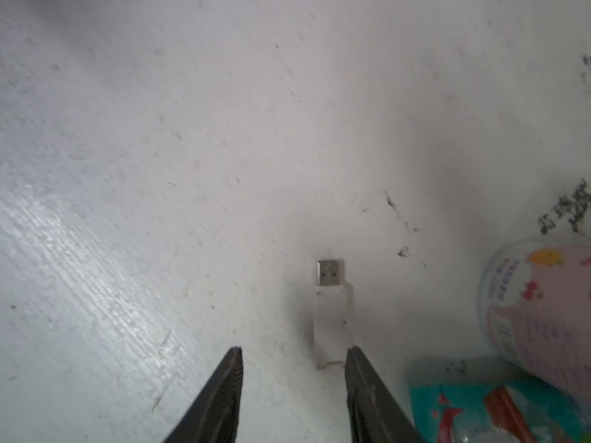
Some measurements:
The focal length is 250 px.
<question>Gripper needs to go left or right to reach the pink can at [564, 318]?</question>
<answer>right</answer>
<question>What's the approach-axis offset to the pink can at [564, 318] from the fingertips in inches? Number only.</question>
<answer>0.8</answer>
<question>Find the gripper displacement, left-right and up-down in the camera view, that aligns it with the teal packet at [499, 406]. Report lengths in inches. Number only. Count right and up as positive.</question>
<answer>(+4.3, -2.1)</answer>
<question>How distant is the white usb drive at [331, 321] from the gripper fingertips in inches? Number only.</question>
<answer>1.8</answer>
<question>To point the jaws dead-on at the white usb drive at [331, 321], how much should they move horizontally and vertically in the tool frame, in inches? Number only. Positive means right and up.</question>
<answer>(+0.8, -0.8)</answer>
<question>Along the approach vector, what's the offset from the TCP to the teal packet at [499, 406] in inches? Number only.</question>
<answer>0.6</answer>
